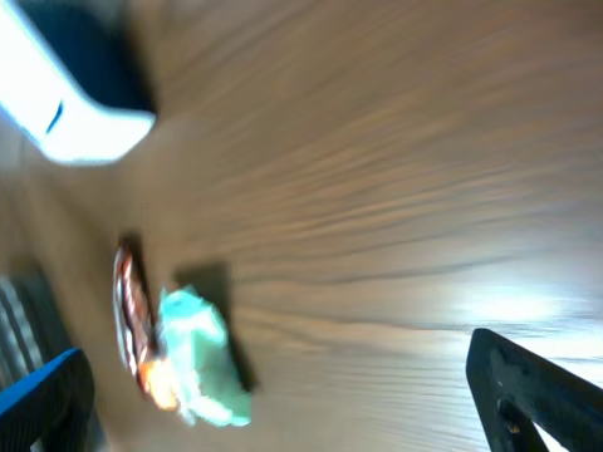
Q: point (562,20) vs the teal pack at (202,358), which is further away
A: teal pack at (202,358)
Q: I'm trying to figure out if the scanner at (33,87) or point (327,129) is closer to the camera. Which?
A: point (327,129)
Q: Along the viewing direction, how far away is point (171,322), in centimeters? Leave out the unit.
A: 33.0
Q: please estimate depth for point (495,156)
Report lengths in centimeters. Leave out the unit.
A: 17.5
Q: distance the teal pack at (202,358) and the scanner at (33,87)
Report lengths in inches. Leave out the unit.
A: 9.5
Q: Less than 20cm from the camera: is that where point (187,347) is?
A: No.
